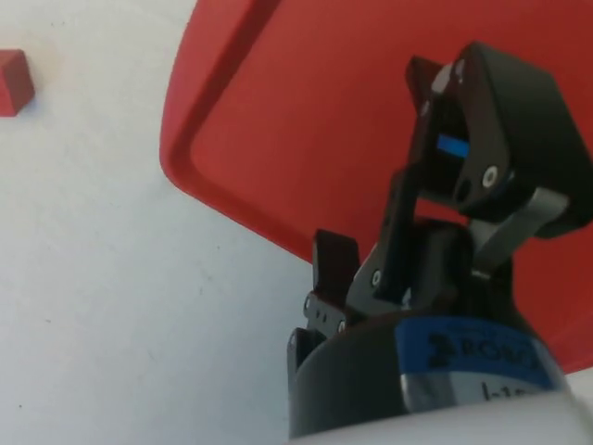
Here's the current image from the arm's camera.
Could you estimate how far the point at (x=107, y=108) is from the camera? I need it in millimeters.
341 millimeters
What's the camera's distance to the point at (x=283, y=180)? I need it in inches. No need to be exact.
14 inches
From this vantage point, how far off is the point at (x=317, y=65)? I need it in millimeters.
322 millimeters
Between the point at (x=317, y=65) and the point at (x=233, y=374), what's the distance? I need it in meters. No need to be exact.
0.27 meters
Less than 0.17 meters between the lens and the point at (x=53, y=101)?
no
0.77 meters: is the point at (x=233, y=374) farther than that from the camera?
no
